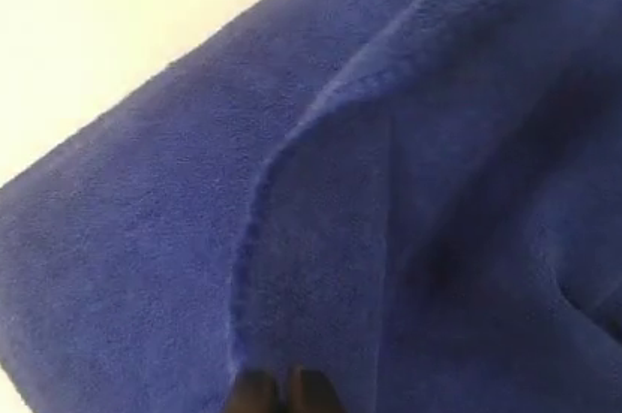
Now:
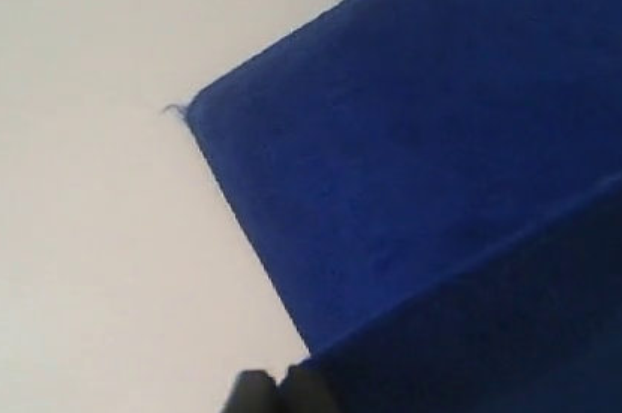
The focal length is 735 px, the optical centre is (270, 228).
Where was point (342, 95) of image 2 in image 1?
[133, 218]
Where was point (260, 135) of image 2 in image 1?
[37, 279]
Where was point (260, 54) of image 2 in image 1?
[25, 171]
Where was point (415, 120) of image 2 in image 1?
[224, 245]
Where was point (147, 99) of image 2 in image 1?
out of view
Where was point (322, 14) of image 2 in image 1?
[97, 115]
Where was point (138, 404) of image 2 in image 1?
out of view
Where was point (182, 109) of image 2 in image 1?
out of view
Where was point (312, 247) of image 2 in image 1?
out of view
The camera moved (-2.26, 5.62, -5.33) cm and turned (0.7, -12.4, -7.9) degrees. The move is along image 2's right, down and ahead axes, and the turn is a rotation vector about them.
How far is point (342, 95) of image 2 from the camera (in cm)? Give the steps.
In image 1: (133, 218)
Lens distortion: small
Without the rotation = (133, 218) rotated by (-0.7, 12.4, 7.9) degrees = (295, 220)
Parallax in y = 220 - 95 = 125 px
Pixels from centre = 220 - 228 = -8 px
Depth = (focal length * move down - pixels from centre * move ahead) / parallax = (735 * 5.62 - (-8) * (-5.33)) / 125 = (4130.7 - 42.64) / 125 = 4088.06 / 125 = 32.7 cm
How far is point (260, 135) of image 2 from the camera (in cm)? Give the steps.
In image 1: (37, 279)
Lens distortion: small
Without the rotation = (37, 279) rotated by (-0.7, 12.4, 7.9) degrees = (198, 265)
Parallax in y = 265 - 135 = 130 px
Pixels from centre = 265 - 228 = 37 px
Depth = (focal length * move down - pixels from centre * move ahead) / parallax = (735 * 5.62 - 37 * (-5.33)) / 130 = (4130.7 - (-197.21)) / 130 = 4327.91 / 130 = 33.3 cm
